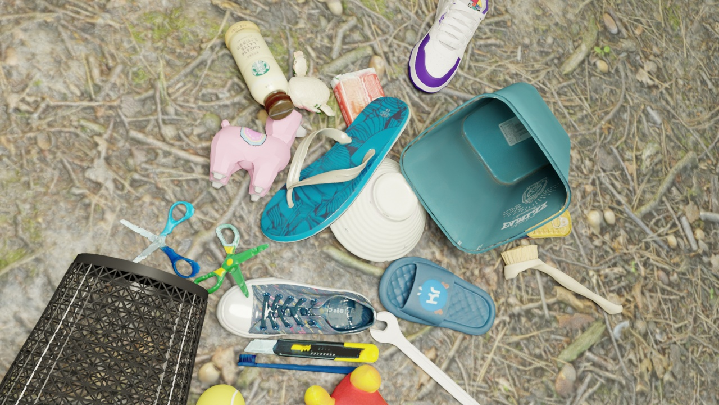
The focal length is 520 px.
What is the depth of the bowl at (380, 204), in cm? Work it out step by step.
Edges: (398, 164), (336, 239)
Actual span across the line of sight ≈ 15.0 cm
Apparent span = √((398 - 336)² + (239 - 164)²) = 97 px
Distance from the camera = focal length × actual span / apparent span = 520 × 15.0 / 97 = 80.4 cm
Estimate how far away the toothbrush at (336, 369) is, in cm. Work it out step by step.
Edges: (238, 359), (354, 369)
Actual span across the line of sight ≈ 17.2 cm
Apparent span = √((354 - 238)² + (369 - 359)²) = 116 px
Distance from the camera = focal length × actual span / apparent span = 520 × 17.2 / 116 = 77.1 cm
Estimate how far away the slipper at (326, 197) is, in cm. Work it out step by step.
Edges: (271, 239), (409, 108)
Actual span across the line of sight ≈ 28.2 cm
Apparent span = √((409 - 271)² + (239 - 108)²) = 190 px
Distance from the camera = focal length × actual span / apparent span = 520 × 28.2 / 190 = 77.2 cm
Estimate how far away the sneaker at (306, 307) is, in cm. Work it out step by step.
Edges: (216, 307), (373, 308)
Actual span across the line of sight ≈ 22.6 cm
Apparent span = √((373 - 216)² + (308 - 307)²) = 157 px
Distance from the camera = focal length × actual span / apparent span = 520 × 22.6 / 157 = 74.9 cm
